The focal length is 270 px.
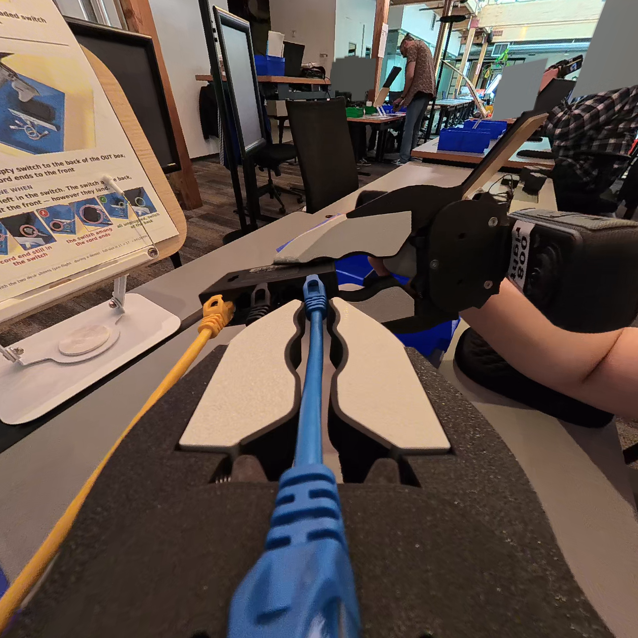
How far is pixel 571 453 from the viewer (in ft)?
0.978

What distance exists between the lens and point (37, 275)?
0.266 metres

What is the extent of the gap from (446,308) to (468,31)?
7.532 m

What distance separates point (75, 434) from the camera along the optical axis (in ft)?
0.983

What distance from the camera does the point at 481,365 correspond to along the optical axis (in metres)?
0.368

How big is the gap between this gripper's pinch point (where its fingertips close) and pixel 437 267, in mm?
88

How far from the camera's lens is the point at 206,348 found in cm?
40.3

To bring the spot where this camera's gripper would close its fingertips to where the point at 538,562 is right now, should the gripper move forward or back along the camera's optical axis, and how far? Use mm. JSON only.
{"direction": "back", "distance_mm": 98}

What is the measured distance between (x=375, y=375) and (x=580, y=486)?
0.347 m

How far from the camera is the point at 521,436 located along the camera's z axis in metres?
0.312

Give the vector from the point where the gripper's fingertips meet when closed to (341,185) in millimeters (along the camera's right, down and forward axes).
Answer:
(114, -664, 1203)

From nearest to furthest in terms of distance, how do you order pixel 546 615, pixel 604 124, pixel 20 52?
pixel 546 615 < pixel 20 52 < pixel 604 124

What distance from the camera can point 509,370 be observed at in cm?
36.0

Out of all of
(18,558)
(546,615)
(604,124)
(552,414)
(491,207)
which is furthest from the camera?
(604,124)

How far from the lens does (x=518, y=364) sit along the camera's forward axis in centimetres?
32.5

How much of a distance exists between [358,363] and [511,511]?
4.9cm

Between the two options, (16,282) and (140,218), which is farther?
(140,218)

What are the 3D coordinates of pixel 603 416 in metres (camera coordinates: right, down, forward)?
(0.335, 0.115, 0.314)

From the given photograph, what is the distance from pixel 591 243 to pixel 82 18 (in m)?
4.576

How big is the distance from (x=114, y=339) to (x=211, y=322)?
0.373m

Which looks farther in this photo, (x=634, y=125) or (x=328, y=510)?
(x=634, y=125)

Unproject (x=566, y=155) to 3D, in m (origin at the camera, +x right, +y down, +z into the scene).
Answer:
(1.498, -0.993, 1.621)

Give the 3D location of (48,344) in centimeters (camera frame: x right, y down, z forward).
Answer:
(-39.8, 3.8, 39.4)

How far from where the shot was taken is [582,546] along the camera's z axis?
23.5 centimetres

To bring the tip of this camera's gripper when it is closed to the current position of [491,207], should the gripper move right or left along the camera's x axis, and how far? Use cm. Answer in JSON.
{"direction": "right", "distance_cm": 10.7}

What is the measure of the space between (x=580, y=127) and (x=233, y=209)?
2.770 metres

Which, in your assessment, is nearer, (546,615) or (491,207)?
(546,615)
